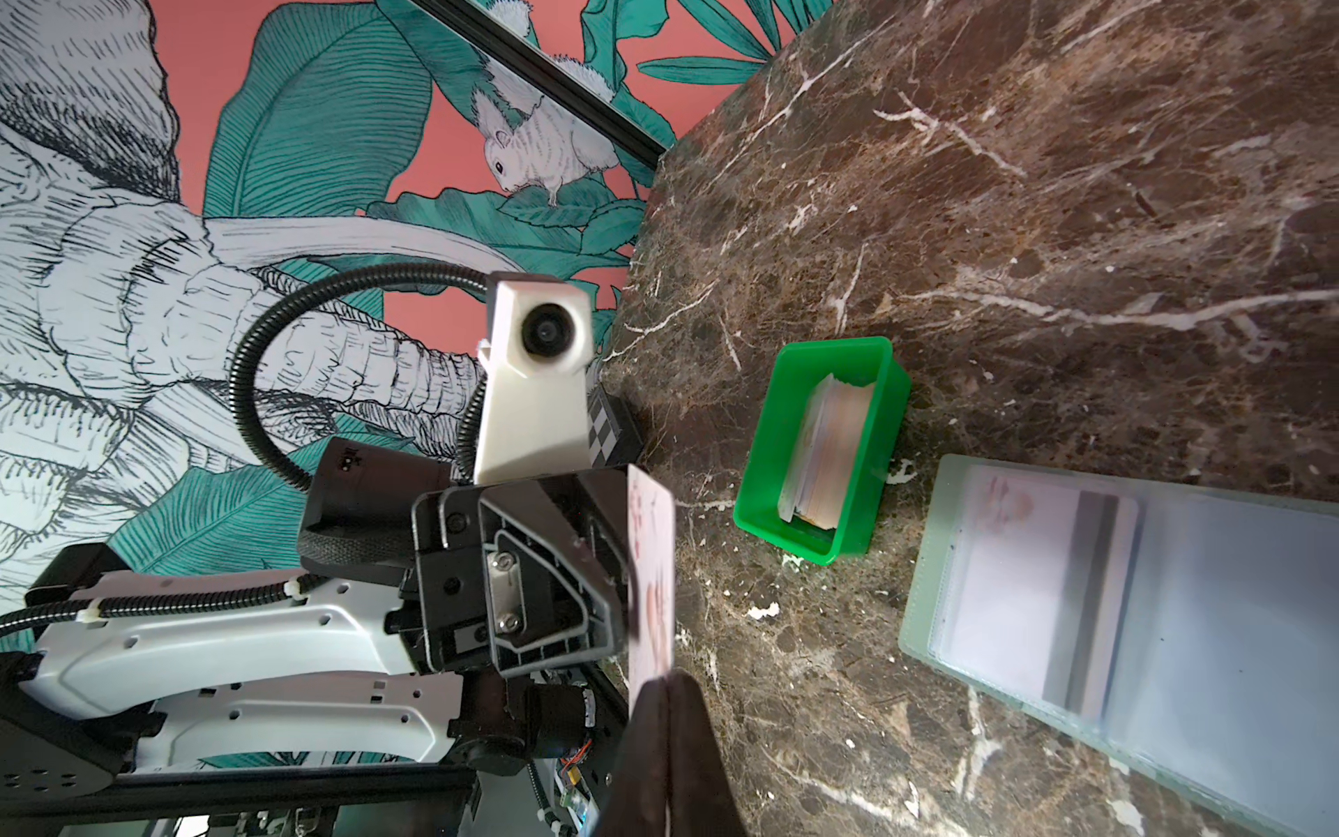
### Camera directions only: what left/right, up/down and forward/back move takes the green tray at pixel (862, 364) to the white credit card at pixel (657, 545)? A rough figure will do.
13 cm to the left, 6 cm down and 20 cm back

### Compared with 20 cm, is the green tray at pixel (862, 364) wider? True or false?
false

